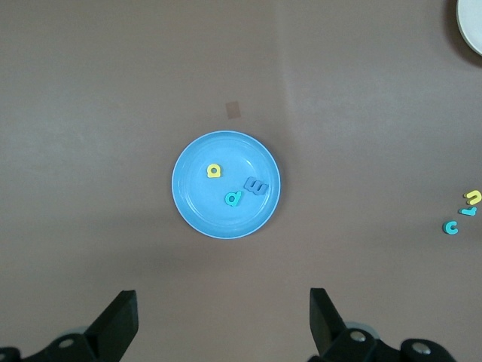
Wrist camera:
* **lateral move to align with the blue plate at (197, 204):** 3 inches to the left
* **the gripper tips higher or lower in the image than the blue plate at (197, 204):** lower
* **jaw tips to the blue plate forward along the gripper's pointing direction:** 15 inches
